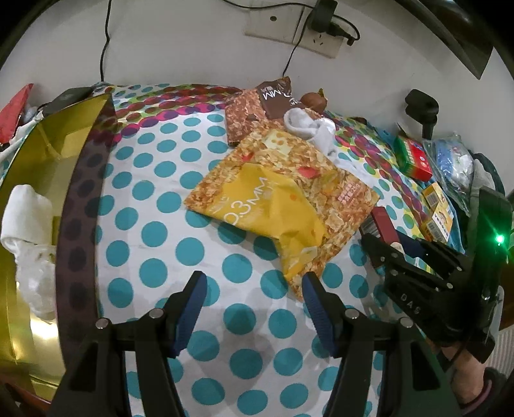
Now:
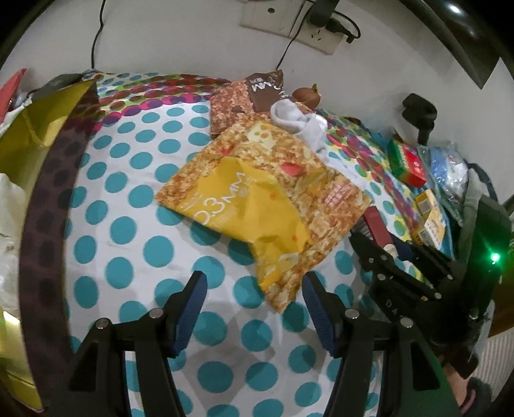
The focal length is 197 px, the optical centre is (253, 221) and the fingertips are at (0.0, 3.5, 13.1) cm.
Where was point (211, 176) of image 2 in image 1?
[234, 181]
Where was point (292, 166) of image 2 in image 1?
[308, 169]
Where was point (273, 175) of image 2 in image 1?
[292, 178]
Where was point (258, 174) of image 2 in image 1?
[278, 178]
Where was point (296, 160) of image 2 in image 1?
[311, 164]
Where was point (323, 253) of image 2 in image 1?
[339, 246]
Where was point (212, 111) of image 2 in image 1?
[227, 120]
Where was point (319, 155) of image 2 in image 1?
[330, 158]
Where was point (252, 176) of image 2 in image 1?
[274, 180]
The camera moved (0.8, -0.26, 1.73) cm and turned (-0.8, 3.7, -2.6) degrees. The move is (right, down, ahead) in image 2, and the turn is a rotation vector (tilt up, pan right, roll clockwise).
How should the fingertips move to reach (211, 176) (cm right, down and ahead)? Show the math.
Same point in image 1: (234, 181)
Lens distortion: too large to triangulate
Depth ≈ 15.2 cm
Right of the camera ≈ -3.4 cm
Down from the camera ≈ -3.6 cm
From the fingertips = (right, down, depth) - fingertips = (-3.4, -3.6, 15.2) - (0.0, 3.5, 13.1) = (-3.4, -7.1, 2.1) cm
Between the fingers? no
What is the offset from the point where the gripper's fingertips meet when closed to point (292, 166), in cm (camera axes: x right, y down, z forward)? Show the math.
Same point in image 1: (308, 169)
Lens distortion: small
With the camera's turn undone = (308, 169) rotated by (0.8, -3.7, 2.6) degrees = (297, 169)
Parallax in x = 297 - 292 = 5 px, too small to triangulate
Depth ≈ 13.3 cm
Right of the camera ≈ 2.7 cm
Down from the camera ≈ -3.9 cm
From the fingertips = (right, down, depth) - fingertips = (2.7, -3.9, 13.3) - (0.0, 3.5, 13.1) = (2.7, -7.4, 0.2) cm
Between the fingers? no
